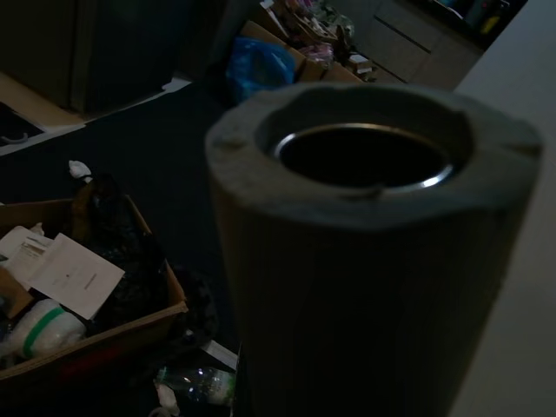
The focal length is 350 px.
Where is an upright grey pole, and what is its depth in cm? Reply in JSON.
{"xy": [365, 252], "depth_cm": 6.3}
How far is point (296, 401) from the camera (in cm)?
9.0
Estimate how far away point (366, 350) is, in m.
0.075
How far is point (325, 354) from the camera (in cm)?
7.7
